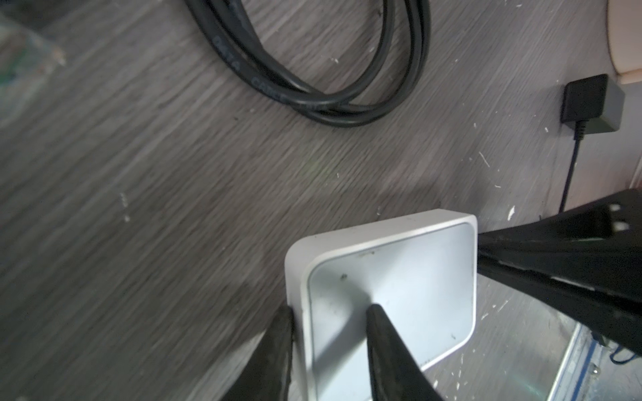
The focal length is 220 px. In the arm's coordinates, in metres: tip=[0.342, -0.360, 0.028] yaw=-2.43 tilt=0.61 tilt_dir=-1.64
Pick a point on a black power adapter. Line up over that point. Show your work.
Black power adapter: at (590, 104)
Where the gripper would land: (327, 321)
Gap right in the image ≈ 0.247 m
Gap up in the image ≈ 0.115 m
Image right, in the arm's axes = (cos(yaw), sin(yaw)) = (cos(-2.43), sin(-2.43)) = (-0.757, -0.653)
Image up, in the arm's axes = (-sin(yaw), cos(yaw)) = (0.653, -0.757)
Move = gap right × image right + gap up × image up = 0.247 × (-0.757, -0.653) + 0.115 × (0.653, -0.757) = (-0.112, -0.248) m
New position = tip + move = (0.342, -0.360) + (-0.112, -0.248) = (0.230, -0.608) m
Distance to move = √((-0.112)² + (-0.248)²) = 0.272 m
Lined up before moving (within 0.02 m)? 0.272 ≥ 0.02, so no
